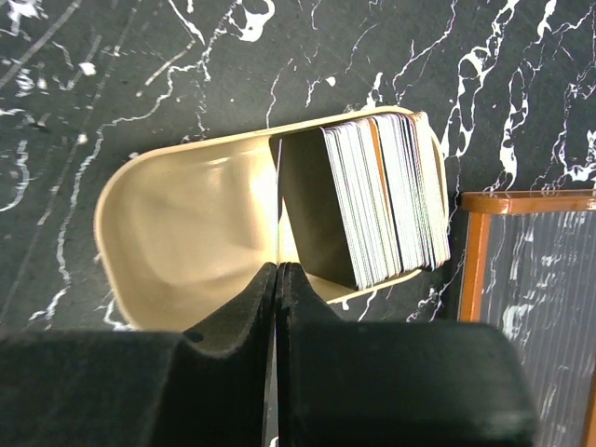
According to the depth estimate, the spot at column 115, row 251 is 18.0 cm from the camera.
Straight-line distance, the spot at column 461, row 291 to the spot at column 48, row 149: 28.8 cm.
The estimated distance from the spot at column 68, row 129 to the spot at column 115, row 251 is 7.1 cm.
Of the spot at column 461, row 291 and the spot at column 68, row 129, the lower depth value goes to the spot at column 68, row 129.
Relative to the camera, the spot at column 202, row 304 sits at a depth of 21.9 cm.
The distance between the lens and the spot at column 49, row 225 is 19.6 cm.
